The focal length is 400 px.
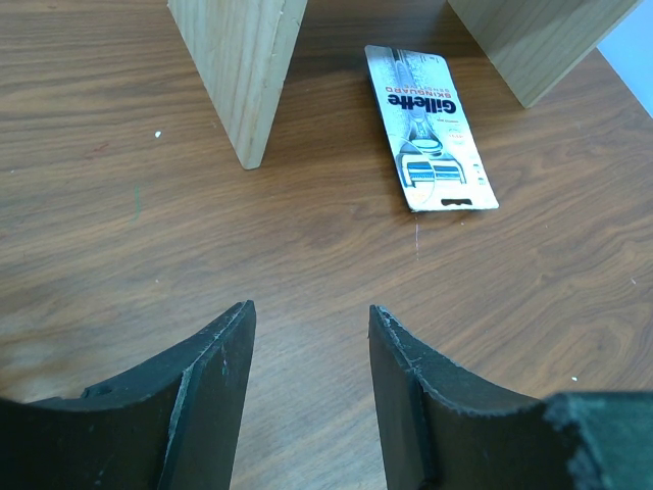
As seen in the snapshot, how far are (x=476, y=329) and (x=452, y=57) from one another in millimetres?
354

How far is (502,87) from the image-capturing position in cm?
51.7

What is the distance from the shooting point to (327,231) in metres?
0.342

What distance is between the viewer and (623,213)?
491mm

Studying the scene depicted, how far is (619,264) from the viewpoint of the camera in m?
0.449

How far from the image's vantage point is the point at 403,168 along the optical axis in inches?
14.64

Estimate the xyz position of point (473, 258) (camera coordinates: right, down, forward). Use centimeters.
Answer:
(13.6, 1.0, 38.2)

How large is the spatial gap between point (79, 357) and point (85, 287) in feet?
0.152

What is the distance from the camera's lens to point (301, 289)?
1.027ft

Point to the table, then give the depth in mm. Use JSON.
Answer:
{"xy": [311, 317], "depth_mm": 306}

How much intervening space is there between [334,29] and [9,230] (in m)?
0.376

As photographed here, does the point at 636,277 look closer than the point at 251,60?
No

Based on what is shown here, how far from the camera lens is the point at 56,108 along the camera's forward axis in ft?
1.009

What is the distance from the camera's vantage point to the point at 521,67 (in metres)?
0.498

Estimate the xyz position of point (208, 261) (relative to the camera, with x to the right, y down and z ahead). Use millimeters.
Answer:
(-93, 10, 298)

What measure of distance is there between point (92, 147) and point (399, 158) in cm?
25.9

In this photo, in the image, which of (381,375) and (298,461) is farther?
(298,461)

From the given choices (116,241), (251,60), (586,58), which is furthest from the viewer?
(586,58)
